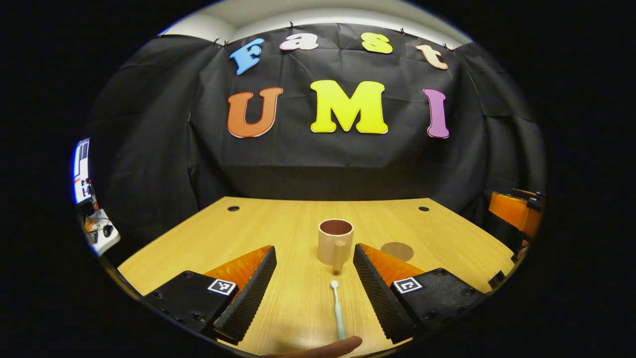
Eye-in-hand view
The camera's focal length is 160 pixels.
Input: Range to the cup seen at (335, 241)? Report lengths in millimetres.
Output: Roughly 269 millimetres.
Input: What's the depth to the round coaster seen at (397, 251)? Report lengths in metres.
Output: 0.322 metres from the camera.
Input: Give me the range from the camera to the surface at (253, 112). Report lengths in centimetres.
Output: 63.2 centimetres.
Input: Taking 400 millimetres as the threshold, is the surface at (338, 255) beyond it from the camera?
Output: nope
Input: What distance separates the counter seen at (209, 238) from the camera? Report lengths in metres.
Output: 0.350 metres.
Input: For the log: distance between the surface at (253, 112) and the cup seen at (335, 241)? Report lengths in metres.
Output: Somewhere around 0.697 metres.
